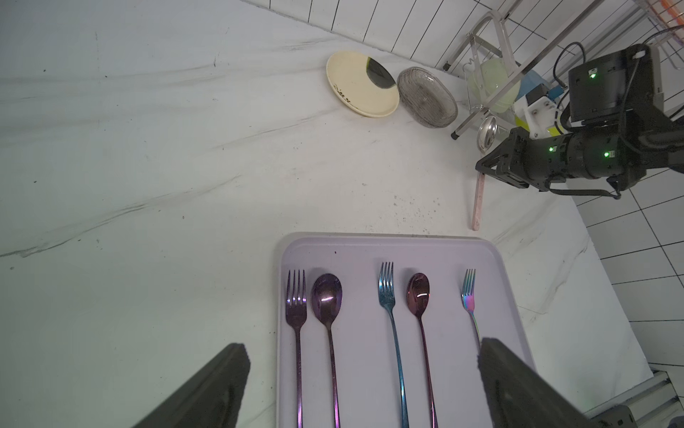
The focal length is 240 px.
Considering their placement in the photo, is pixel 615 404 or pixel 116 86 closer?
pixel 116 86

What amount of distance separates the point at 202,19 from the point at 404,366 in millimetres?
571

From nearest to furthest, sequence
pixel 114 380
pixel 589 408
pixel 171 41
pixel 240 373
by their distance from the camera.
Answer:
pixel 240 373, pixel 114 380, pixel 171 41, pixel 589 408

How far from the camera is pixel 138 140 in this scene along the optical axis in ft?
0.928

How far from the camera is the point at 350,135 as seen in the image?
41.2 cm

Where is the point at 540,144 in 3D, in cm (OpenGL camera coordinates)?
(25.5, 8.5, -31.4)

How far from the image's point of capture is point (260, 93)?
0.374 metres

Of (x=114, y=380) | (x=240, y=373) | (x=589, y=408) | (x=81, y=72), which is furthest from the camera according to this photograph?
(x=589, y=408)

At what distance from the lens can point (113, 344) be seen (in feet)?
0.703

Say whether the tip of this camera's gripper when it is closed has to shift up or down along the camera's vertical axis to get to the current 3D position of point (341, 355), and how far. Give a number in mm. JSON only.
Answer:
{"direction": "down", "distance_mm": 104}

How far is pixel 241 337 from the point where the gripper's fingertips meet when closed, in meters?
0.204

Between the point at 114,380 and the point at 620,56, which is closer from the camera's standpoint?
the point at 114,380

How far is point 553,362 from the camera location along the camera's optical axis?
0.406 meters

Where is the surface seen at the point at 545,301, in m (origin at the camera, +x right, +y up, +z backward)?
(0.374, -0.157, -0.451)

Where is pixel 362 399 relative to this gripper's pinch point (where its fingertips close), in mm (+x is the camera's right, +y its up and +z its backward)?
(18, -147, -176)

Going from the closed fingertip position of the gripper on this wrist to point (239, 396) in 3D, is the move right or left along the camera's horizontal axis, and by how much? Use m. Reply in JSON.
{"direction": "left", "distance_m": 0.040}

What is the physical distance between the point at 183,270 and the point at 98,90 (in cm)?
23.4

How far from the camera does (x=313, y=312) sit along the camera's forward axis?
0.283 m

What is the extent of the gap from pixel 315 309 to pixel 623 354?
663 millimetres

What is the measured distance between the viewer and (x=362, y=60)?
486 millimetres

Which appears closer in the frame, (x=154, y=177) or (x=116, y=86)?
(x=154, y=177)

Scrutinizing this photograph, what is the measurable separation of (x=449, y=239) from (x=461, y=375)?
18.3 cm

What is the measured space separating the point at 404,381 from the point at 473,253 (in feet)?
0.764

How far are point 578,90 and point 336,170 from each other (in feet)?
0.967

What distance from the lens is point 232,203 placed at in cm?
29.7

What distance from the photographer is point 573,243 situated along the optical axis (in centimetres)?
56.1

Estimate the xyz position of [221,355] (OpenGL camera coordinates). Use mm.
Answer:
(-43, -46, -82)
